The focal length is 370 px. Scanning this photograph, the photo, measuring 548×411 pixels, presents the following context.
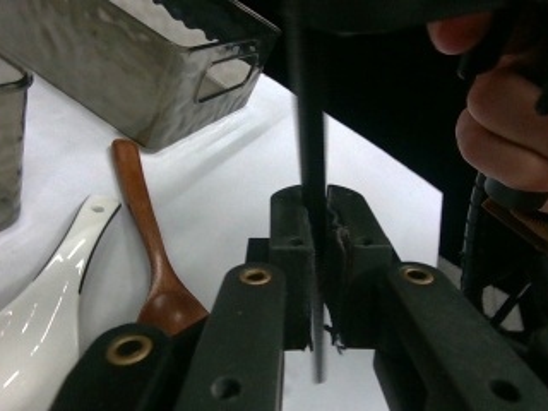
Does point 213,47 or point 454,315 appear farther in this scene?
point 213,47

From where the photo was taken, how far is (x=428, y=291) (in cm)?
6.6

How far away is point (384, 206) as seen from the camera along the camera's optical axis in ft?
1.138

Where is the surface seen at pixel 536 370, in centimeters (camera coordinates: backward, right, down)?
(-5.5, 4.0, 2.5)

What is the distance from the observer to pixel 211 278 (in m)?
0.204

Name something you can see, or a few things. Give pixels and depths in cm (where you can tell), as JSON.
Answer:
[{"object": "white ceramic spoon", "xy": [28, 322], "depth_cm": 14.0}, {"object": "chopstick", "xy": [310, 161]}, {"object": "wooden spoon", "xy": [149, 232], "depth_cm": 19.5}]

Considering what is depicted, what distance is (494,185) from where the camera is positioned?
14.7 centimetres

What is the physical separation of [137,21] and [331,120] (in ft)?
0.865

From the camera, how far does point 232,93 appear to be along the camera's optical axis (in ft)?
1.019

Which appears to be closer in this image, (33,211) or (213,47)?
(33,211)

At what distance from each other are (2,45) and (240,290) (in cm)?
29.1

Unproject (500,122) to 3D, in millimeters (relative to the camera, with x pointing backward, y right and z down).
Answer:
(-123, 76, -28)

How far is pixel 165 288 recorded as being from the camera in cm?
17.3

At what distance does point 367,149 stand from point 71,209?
0.316 metres

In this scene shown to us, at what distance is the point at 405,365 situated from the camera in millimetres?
67

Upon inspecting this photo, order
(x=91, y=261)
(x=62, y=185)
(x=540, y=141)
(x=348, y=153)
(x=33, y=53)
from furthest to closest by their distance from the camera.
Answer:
(x=348, y=153) → (x=33, y=53) → (x=62, y=185) → (x=91, y=261) → (x=540, y=141)

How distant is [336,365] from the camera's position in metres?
0.199

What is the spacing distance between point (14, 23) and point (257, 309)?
28.2 cm
